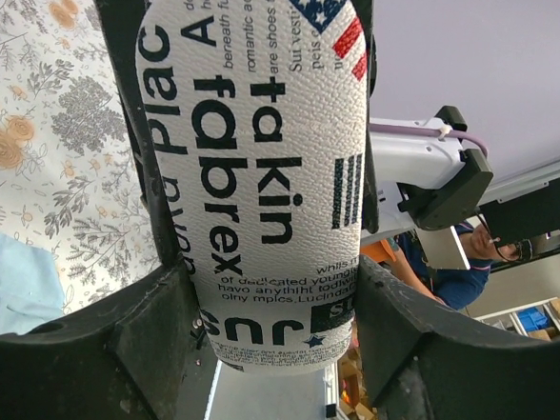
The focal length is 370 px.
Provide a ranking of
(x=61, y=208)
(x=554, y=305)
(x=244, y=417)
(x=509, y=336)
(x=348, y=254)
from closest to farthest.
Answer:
(x=509, y=336), (x=348, y=254), (x=61, y=208), (x=244, y=417), (x=554, y=305)

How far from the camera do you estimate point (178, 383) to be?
11.9cm

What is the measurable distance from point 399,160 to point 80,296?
365mm

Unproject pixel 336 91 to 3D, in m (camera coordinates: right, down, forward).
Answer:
(0.014, -0.030, 0.093)

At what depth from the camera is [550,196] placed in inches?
33.42

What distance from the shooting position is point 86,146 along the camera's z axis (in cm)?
49.2

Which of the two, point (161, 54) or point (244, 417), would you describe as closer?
point (161, 54)

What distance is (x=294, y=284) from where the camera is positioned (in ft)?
0.400

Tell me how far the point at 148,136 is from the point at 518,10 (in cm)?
75.1

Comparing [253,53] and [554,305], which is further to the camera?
[554,305]

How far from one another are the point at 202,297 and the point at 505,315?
4130 millimetres

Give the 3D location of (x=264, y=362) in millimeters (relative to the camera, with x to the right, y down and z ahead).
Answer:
(-6, 59, 143)

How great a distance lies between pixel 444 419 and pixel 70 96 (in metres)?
0.570

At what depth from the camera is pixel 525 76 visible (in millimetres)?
690

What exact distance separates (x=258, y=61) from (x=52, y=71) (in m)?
0.523

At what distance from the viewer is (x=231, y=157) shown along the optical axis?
99 mm

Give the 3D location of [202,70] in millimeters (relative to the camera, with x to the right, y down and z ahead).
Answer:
(-19, -34, 89)

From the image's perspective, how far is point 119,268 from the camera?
465 millimetres

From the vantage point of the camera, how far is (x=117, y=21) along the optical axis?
0.302ft

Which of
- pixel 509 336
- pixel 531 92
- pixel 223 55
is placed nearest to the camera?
pixel 509 336

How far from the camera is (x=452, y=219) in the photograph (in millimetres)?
442

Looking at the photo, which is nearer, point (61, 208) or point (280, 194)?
point (280, 194)

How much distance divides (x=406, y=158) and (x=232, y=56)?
0.999 feet
